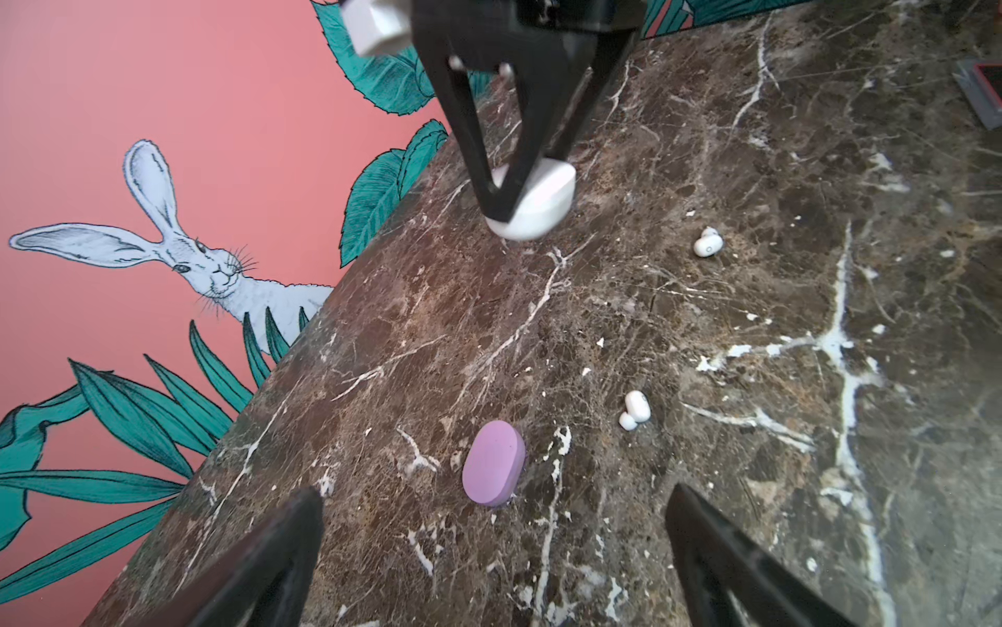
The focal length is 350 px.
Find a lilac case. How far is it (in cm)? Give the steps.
Position in the image: (492, 468)
Endpoints: (468, 453), (519, 473)
Apparent size = √((519 − 468)² + (473 − 453)²) = 55 px
Physical size ≈ 4.4 cm
Depth = focal length × physical size / apparent size = 350 × 4.4 / 55 = 28.0 cm
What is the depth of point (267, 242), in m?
0.54
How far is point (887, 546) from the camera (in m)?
0.18
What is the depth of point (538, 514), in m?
0.26
